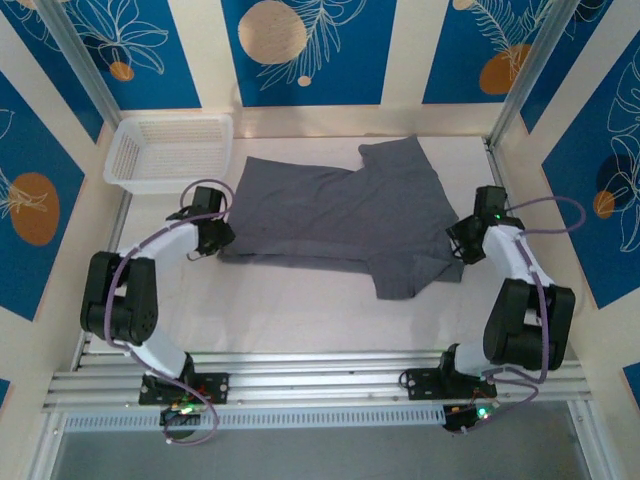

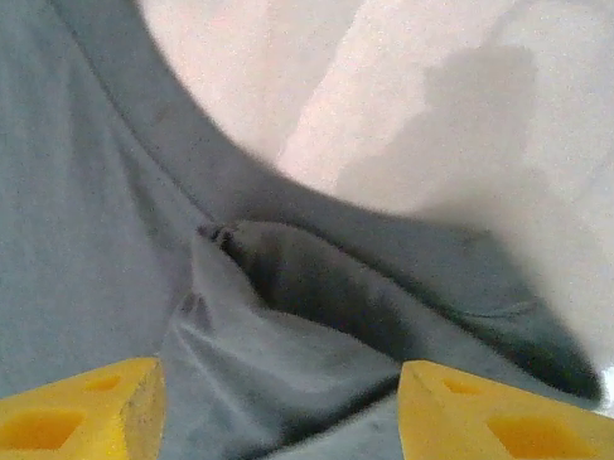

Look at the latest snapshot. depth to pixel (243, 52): 16 cm
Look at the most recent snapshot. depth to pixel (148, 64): 17 cm
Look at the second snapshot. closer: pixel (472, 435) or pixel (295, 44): pixel (472, 435)
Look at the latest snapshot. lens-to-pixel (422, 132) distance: 15 cm
